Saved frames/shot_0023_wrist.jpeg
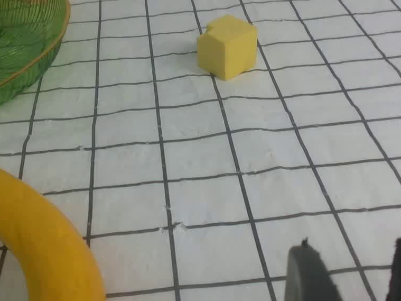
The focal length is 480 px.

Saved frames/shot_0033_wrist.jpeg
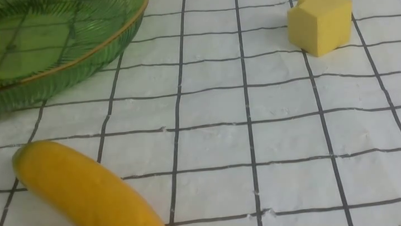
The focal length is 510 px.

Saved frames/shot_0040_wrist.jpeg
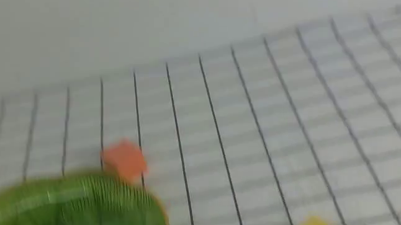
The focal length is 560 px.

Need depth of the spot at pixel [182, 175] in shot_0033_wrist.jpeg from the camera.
roughly 302 mm
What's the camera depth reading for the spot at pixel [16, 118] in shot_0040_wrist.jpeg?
roughly 625 mm
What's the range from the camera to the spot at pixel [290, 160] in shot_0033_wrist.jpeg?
roughly 297 mm
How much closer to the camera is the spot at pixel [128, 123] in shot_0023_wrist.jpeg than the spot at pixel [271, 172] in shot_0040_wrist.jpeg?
150 mm
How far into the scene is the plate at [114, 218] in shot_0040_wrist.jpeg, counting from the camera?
roughly 483 mm
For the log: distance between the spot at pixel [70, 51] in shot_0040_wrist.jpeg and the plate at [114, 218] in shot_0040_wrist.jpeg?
roughly 235 mm
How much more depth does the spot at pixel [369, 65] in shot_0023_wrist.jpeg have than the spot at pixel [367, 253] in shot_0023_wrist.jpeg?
roughly 134 mm
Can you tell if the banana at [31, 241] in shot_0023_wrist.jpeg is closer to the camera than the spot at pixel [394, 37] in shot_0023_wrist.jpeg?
yes
